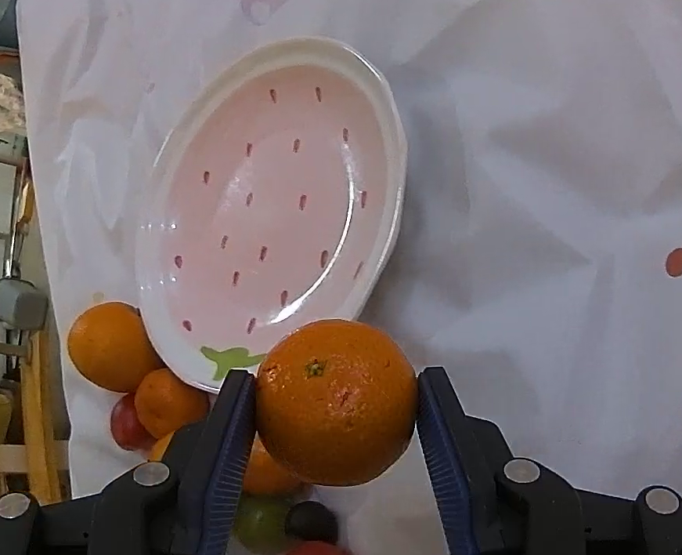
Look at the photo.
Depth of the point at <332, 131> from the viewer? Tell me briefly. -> From the viewpoint of this photo, the point at <332, 131> is 25.1 cm away.
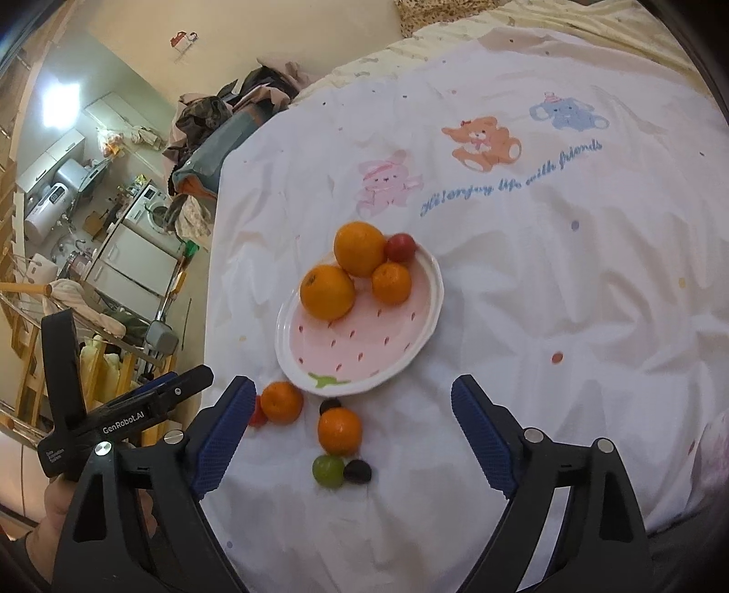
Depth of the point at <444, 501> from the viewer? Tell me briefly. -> From the viewpoint of this photo, the point at <444, 501> is 15.5 cm away.
